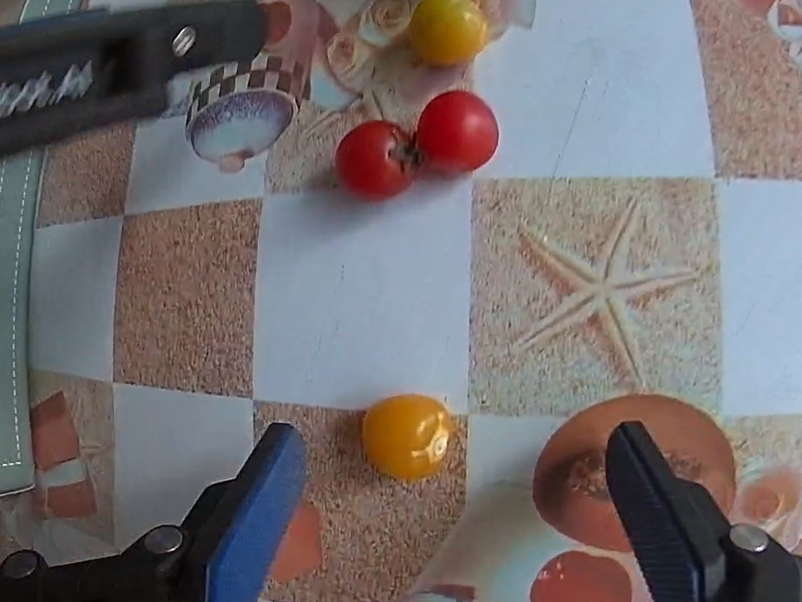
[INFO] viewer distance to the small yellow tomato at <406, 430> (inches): 4.8
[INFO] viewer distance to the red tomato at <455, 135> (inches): 5.0
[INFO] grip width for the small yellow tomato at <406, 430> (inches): 0.9
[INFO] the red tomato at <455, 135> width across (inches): 0.8
